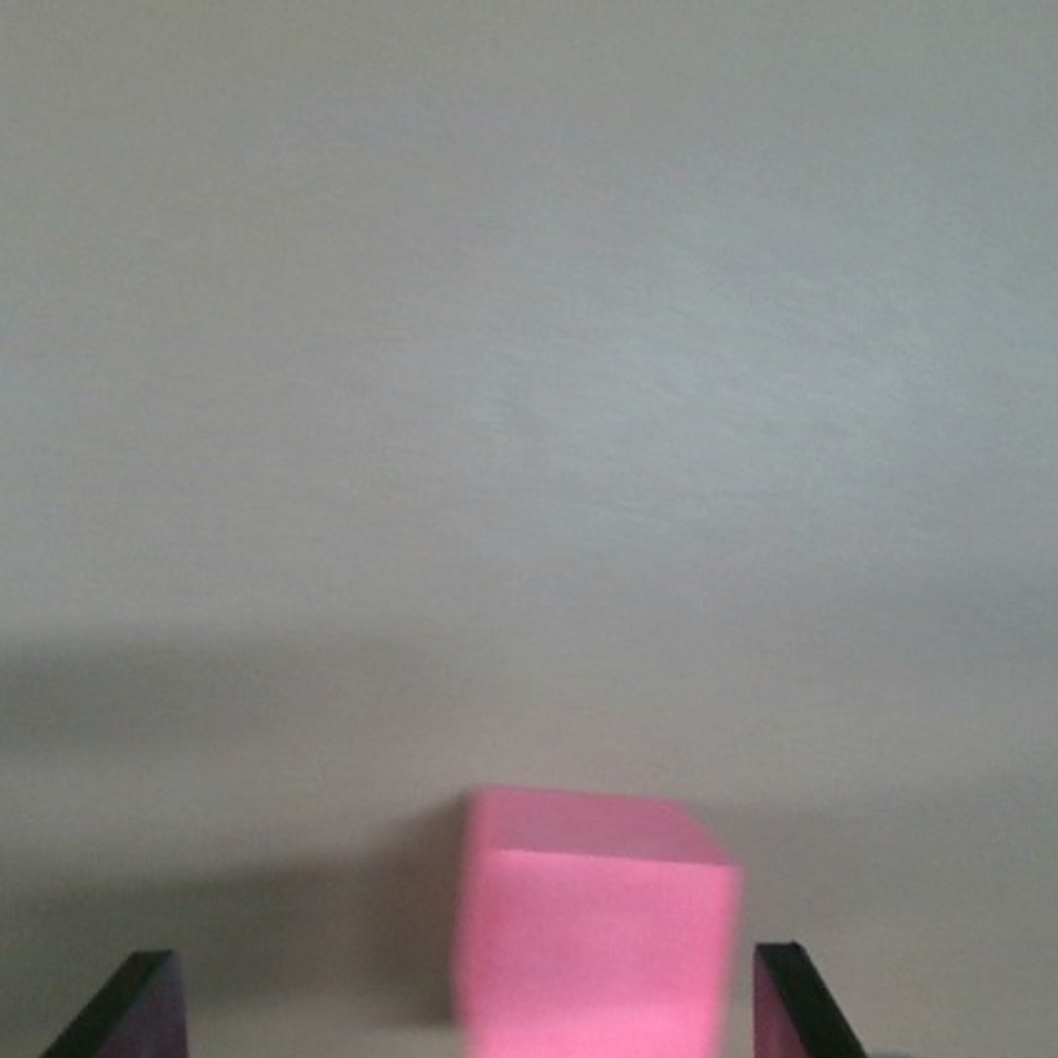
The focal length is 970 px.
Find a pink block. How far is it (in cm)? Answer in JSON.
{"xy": [597, 896], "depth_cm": 22.4}
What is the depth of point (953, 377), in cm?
28.9
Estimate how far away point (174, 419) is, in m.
0.261
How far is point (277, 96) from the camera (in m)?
0.257
